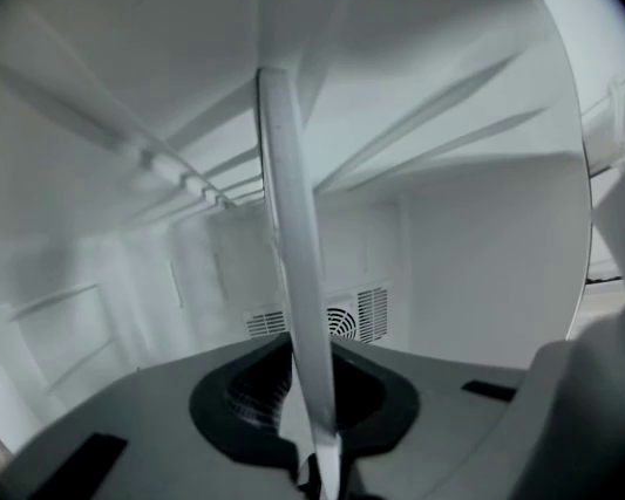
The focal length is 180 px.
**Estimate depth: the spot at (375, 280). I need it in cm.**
The spot at (375, 280) sits about 25.2 centimeters away.

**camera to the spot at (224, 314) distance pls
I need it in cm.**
About 22.1 centimeters.

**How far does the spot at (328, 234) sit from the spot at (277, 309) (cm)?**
Around 12.7 centimeters, point to point.

